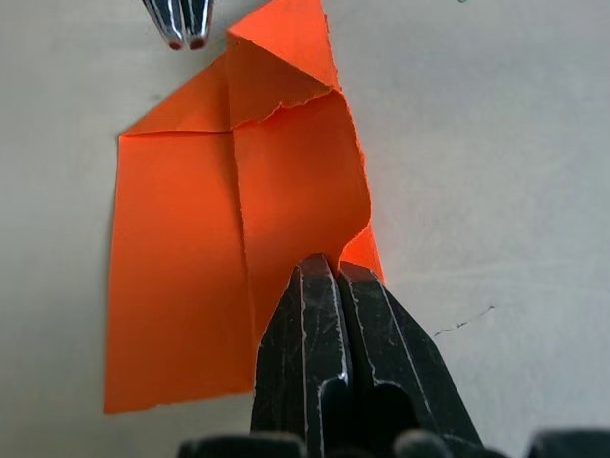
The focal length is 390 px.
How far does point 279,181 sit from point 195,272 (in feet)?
0.120

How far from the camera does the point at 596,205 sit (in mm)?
125

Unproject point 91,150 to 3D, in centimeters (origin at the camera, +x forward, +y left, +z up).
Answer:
(11.4, 6.3, 2.3)

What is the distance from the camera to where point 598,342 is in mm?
107

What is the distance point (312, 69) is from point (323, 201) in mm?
50

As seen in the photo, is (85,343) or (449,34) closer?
(85,343)

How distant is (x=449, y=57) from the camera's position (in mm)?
144

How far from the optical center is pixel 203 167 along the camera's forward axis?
0.122 metres

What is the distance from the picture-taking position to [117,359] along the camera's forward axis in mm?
95

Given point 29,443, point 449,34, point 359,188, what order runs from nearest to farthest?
point 29,443 < point 359,188 < point 449,34

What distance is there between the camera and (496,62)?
5.72 inches

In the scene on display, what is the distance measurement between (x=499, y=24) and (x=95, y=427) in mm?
189

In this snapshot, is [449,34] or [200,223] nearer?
[200,223]

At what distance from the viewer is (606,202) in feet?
0.413

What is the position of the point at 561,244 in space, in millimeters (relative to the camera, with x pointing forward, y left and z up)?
(119, -78, -5)

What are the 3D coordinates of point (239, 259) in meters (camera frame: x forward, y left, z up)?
(0.112, 0.019, -0.009)

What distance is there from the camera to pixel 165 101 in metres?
0.126

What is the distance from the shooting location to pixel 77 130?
0.115 m

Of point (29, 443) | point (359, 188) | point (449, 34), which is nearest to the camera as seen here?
point (29, 443)

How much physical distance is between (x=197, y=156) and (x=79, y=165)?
0.034m

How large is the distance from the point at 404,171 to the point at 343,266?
0.044 metres

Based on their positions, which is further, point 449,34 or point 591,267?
point 449,34

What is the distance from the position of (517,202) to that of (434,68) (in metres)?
0.057
